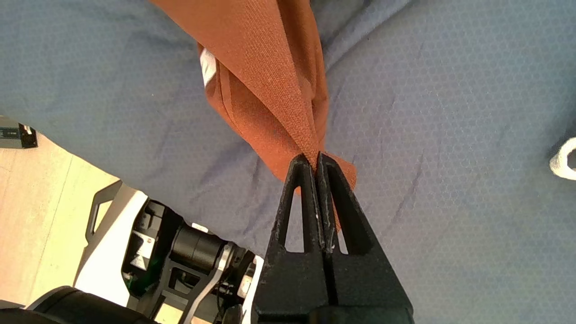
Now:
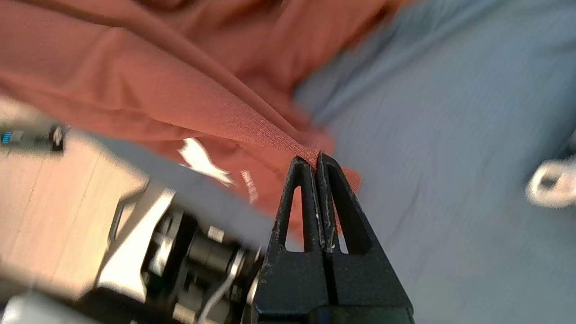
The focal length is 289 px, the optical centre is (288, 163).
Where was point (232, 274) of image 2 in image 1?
[220, 269]
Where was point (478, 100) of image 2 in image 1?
[489, 60]
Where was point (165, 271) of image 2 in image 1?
[149, 269]
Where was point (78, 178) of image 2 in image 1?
[54, 174]
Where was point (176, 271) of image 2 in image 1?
[160, 268]
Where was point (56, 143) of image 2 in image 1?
[28, 138]
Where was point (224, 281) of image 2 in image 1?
[212, 276]
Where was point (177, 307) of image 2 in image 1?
[163, 305]
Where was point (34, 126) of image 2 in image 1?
[1, 119]
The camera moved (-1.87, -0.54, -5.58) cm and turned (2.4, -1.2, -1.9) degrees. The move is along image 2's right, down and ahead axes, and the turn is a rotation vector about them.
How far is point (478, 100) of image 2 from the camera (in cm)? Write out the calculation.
In image 1: (489, 60)
Lens distortion: small
Without the rotation = (489, 60) rotated by (-2.4, 1.2, 1.9) degrees = (498, 79)
Disparity in y = 79 − 100 = -21 px
Pixels from centre = 79 − 163 = -84 px
Depth = (focal length × move down − pixels from centre × move ahead) ÷ disparity = (289 × (-0.54) − (-84) × (-5.58)) ÷ (-21) = (-156.06 − 468.72) ÷ (-21) = -624.78 ÷ (-21) = 29.8 cm
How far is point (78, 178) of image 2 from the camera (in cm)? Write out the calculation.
In image 1: (54, 174)
Lens distortion: small
Without the rotation = (54, 174) rotated by (-2.4, 1.2, 1.9) degrees = (63, 178)
Disparity in x = 63 − 78 = -15 px
Pixels from centre = 63 − 288 = -225 px
Depth = (focal length × move right − pixels from centre × move ahead) ÷ disparity = (289 × (-1.87) − (-225) × (-5.58)) ÷ (-15) = (-540.43 − 1255.5) ÷ (-15) = -1795.93 ÷ (-15) = 119.7 cm
